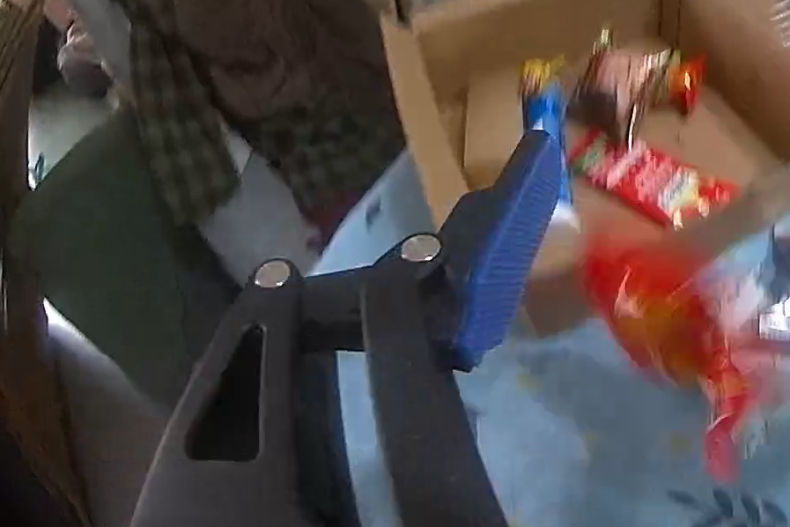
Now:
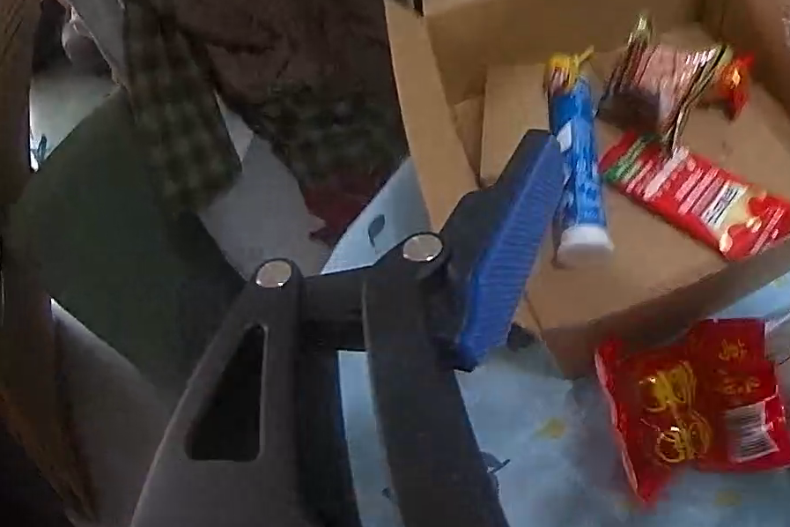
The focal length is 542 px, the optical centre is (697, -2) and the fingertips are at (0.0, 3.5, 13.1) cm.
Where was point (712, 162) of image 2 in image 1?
[666, 153]
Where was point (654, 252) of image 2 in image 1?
[615, 231]
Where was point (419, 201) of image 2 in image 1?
[419, 199]
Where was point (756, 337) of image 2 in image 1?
[695, 302]
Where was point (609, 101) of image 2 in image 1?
[575, 103]
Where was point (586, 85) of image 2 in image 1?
[556, 89]
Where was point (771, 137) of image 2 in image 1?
[718, 129]
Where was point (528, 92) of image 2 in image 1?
[506, 98]
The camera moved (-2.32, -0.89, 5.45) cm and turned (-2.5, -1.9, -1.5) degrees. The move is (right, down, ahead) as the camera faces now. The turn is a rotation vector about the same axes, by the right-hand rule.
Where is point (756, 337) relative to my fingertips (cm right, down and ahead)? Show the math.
Same point in image 1: (695, 302)
Lens distortion: too large to triangulate
Depth by eye ≈ 21.8 cm
Right of the camera ≈ 2.8 cm
Down from the camera ≈ 16.0 cm
From the fingertips = (right, down, depth) - fingertips = (2.8, 16.0, 21.8) - (0.0, 3.5, 13.1) = (2.8, 12.5, 8.7) cm
Would the fingertips close on that exact spot? no
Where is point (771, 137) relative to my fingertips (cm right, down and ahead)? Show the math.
Same point in image 1: (718, 129)
Lens distortion: small
Without the rotation = (718, 129) rotated by (2.5, 1.9, 1.5) degrees = (733, 105)
Parallax in x = 733 - 771 = -38 px
Pixels from centre = 733 - 697 = 36 px
Depth = (focal length × move right - pixels from centre × move ahead) / parallax = (542 × (-2.32) - 36 × 5.45) / (-38) = (-1257.44 - 196.2) / (-38) = -1453.64 / (-38) = 38.3 cm
Right of the camera ≈ 5.4 cm
Down from the camera ≈ 10.1 cm
From the fingertips = (right, down, depth) - fingertips = (5.4, 10.1, 38.3) - (0.0, 3.5, 13.1) = (5.4, 6.6, 25.2) cm
Would the fingertips close on that exact spot? no
